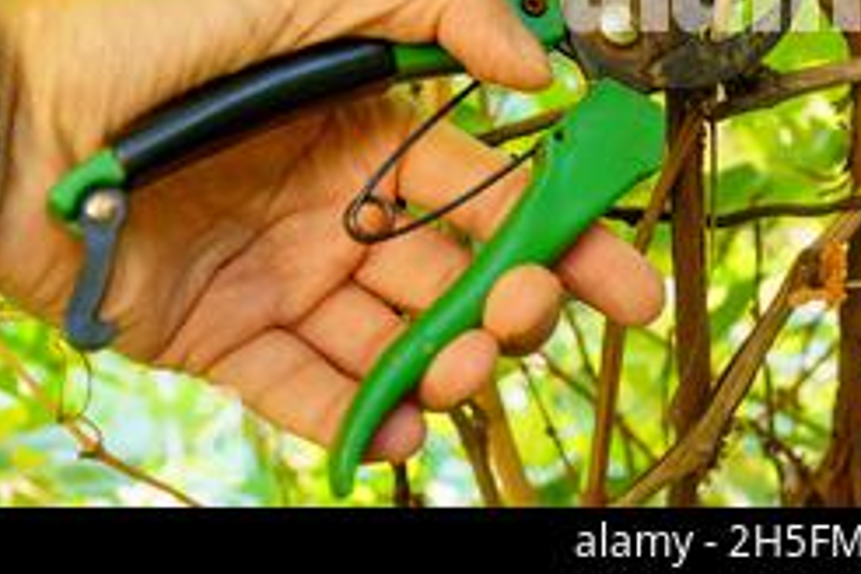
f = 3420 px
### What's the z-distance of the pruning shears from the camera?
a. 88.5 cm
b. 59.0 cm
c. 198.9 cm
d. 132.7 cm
a

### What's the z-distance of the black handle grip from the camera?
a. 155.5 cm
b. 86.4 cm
b

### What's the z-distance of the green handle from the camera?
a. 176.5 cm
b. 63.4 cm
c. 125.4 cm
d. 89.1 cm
d

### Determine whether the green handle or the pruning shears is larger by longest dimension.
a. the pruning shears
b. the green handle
a

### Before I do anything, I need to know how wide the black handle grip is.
1.5 cm

